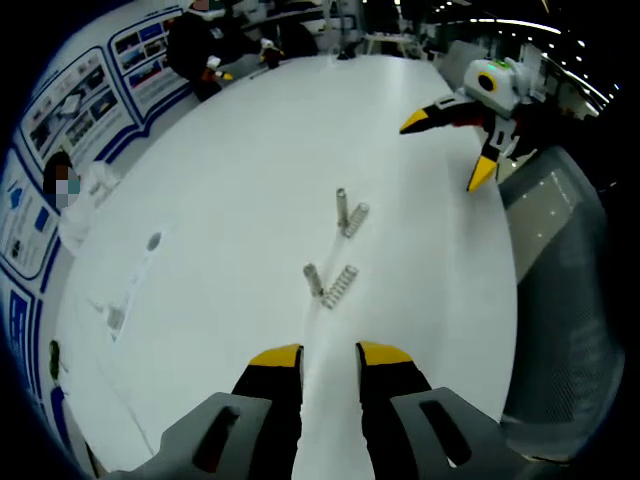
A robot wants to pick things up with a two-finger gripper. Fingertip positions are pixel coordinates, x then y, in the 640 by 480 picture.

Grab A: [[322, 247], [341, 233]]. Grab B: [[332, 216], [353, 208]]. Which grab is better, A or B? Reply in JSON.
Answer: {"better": "B", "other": "misses"}

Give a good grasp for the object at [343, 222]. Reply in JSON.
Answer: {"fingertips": [[333, 193], [365, 219]]}

